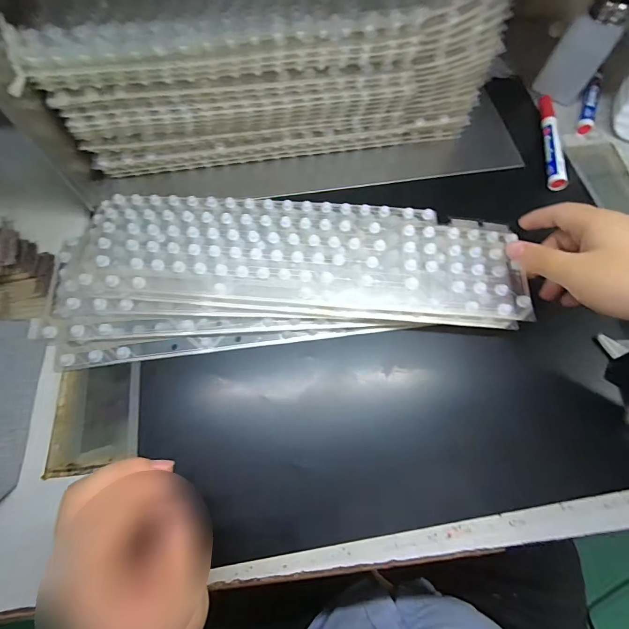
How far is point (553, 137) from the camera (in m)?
0.39
